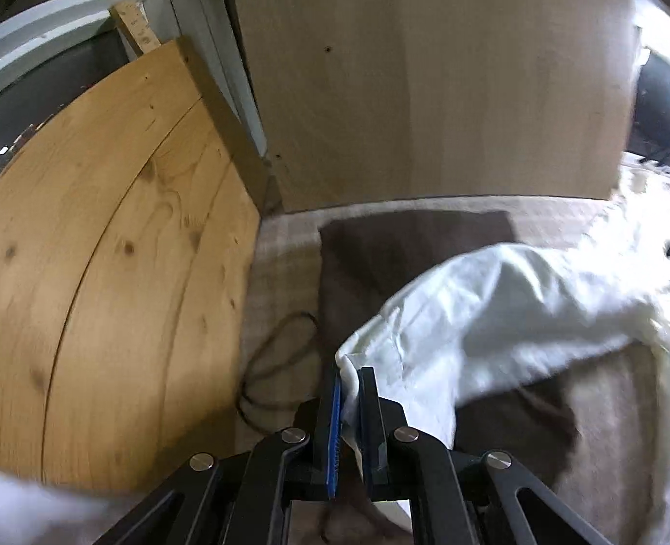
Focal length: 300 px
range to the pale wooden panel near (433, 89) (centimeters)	25.7
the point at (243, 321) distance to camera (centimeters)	31.6
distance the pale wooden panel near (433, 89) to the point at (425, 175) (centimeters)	10.7
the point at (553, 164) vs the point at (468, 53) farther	point at (553, 164)
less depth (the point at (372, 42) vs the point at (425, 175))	point at (372, 42)
